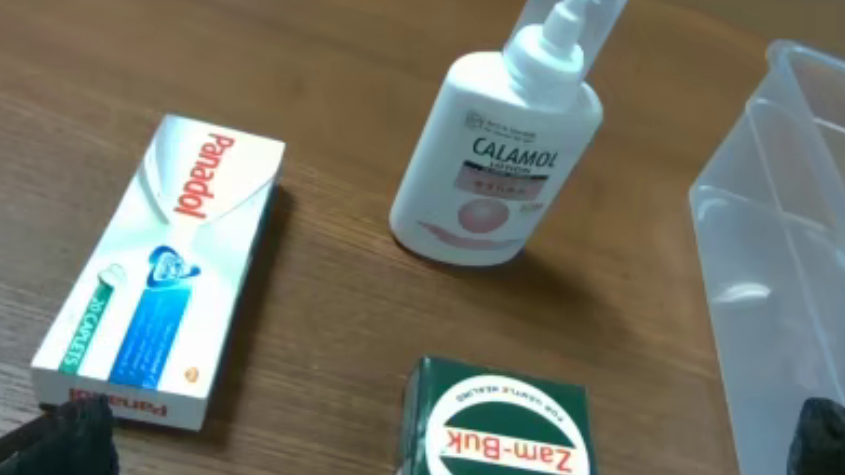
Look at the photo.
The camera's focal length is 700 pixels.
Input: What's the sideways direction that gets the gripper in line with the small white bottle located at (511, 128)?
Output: right
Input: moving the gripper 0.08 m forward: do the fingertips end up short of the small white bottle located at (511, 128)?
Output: yep
